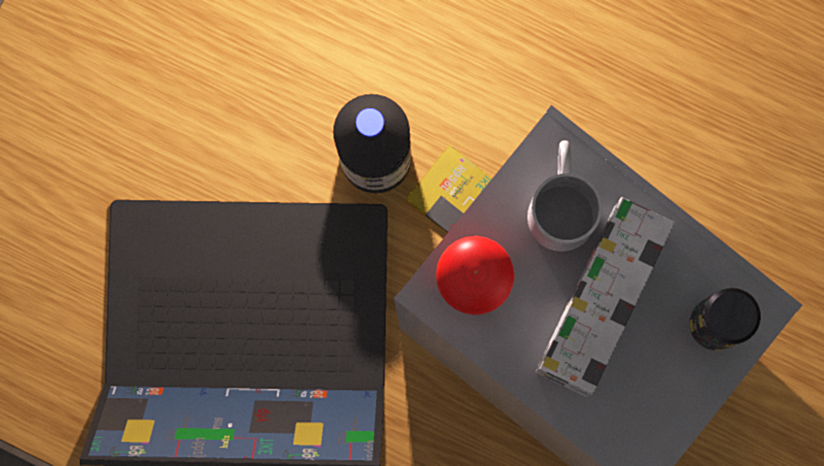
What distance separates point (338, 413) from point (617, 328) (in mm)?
636

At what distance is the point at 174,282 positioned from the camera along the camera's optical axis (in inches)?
112.89

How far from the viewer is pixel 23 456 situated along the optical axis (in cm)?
378.2

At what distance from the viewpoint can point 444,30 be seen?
2909mm

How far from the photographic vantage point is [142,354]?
285.9cm

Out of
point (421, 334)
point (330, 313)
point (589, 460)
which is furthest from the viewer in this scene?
point (330, 313)

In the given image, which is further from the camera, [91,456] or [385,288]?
[385,288]

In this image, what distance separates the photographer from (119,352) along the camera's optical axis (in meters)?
2.860

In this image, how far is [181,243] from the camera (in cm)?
287.3

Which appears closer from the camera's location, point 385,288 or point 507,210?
point 507,210

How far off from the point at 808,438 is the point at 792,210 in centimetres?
28.1

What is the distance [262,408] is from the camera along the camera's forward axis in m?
2.795

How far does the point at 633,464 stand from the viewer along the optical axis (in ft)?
7.570

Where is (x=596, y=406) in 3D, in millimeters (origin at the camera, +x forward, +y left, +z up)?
(2313, -182, -172)

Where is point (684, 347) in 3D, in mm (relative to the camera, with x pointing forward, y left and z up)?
(2318, -270, -113)

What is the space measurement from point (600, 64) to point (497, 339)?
68.0 centimetres

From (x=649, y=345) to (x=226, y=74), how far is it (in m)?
0.810
